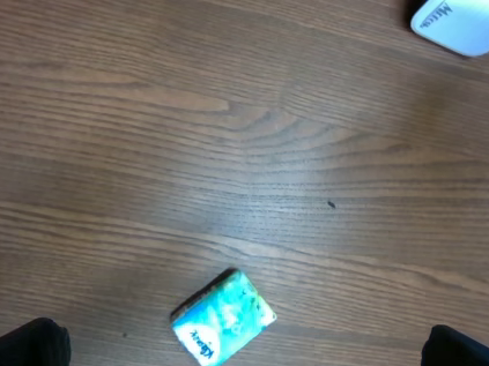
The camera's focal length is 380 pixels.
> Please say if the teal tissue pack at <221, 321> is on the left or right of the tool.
left
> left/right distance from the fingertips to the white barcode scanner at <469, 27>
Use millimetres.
right by 212 mm
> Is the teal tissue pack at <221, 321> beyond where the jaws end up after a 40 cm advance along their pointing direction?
no
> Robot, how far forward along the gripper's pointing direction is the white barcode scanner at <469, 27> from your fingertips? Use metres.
approximately 0.315 m
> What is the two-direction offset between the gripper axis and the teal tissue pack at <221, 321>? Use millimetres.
left by 17 mm, then down by 147 mm
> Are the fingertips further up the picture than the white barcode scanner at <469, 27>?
no
